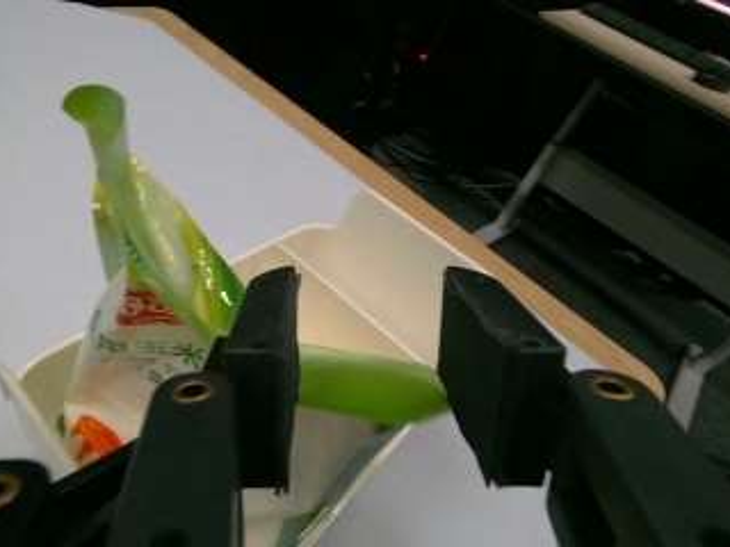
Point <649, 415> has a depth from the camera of 6.4 centimetres.
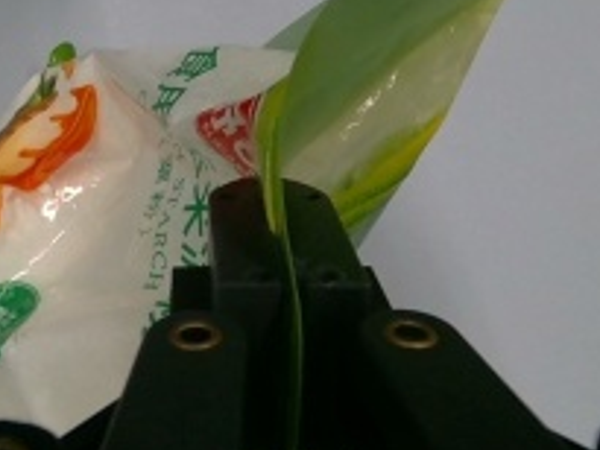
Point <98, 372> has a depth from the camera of 16.7 centimetres.
